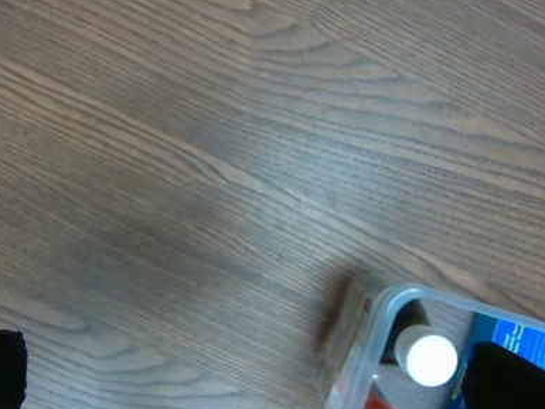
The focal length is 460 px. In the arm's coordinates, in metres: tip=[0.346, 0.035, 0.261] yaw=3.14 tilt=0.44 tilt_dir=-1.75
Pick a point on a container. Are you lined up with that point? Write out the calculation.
Container: pixel (363, 371)
Spot straight below the gripper: (214, 230)
Gap right in the picture ≈ 0.088 m
Gap up in the picture ≈ -0.076 m
Picture right, in the arm's axes = (cos(yaw), sin(yaw)) = (cos(3.14), sin(3.14)) = (-1.000, 0.002)
Picture up, in the arm's axes = (-sin(yaw), cos(yaw)) = (-0.002, -1.000)
Move = gap right × picture right + gap up × picture up = 0.088 × (-1.000, 0.002) + (-0.076) × (-0.002, -1.000) = (-0.088, 0.076) m
Target = tip + move = (0.346, 0.035) + (-0.088, 0.076) = (0.258, 0.111) m
Length of the move = √((-0.088)² + 0.076²) = 0.116 m
Lined up (within 0.02 m)? 0.116 ≥ 0.02, so no
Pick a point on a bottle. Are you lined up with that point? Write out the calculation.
Bottle: pixel (419, 350)
Spot straight below the gripper: (214, 230)
Gap right in the picture ≈ 0.112 m
Gap up in the picture ≈ -0.056 m
Picture right, in the arm's axes = (cos(yaw), sin(yaw)) = (cos(3.14), sin(3.14)) = (-1.000, 0.002)
Picture up, in the arm's axes = (-sin(yaw), cos(yaw)) = (-0.002, -1.000)
Move = gap right × picture right + gap up × picture up = 0.112 × (-1.000, 0.002) + (-0.056) × (-0.002, -1.000) = (-0.112, 0.056) m
Target = tip + move = (0.346, 0.035) + (-0.112, 0.056) = (0.234, 0.091) m
Length of the move = √((-0.112)² + 0.056²) = 0.125 m
Lined up (within 0.02 m)? 0.125 ≥ 0.02, so no
